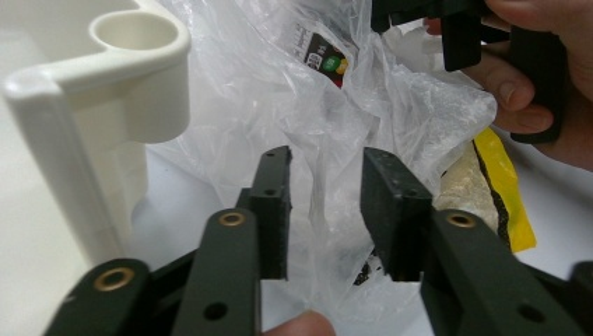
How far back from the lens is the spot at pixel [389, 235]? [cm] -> 7.5 centimeters
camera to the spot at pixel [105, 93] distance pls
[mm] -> 62 millimeters
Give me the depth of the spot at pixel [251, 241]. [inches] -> 2.3 inches
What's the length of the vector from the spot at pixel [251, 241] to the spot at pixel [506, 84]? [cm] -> 16.1 centimeters
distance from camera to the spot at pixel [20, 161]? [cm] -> 12.4 centimeters
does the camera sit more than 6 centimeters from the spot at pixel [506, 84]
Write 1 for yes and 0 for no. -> 1
